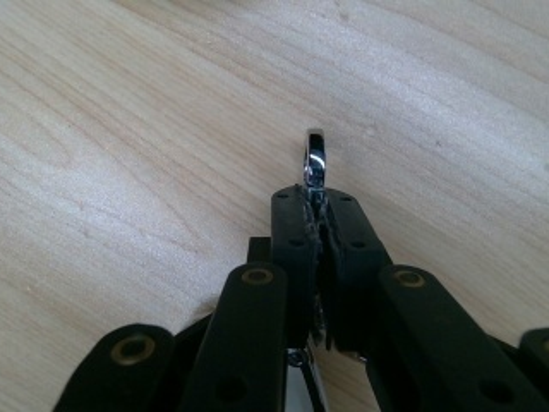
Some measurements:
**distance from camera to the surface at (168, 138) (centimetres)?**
around 11.2 centimetres

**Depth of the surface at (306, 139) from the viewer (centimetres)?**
around 10.8 centimetres

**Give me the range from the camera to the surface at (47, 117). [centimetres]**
around 11.3 centimetres

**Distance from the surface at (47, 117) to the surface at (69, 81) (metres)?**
around 0.013 metres

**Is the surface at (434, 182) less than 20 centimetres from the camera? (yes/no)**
yes

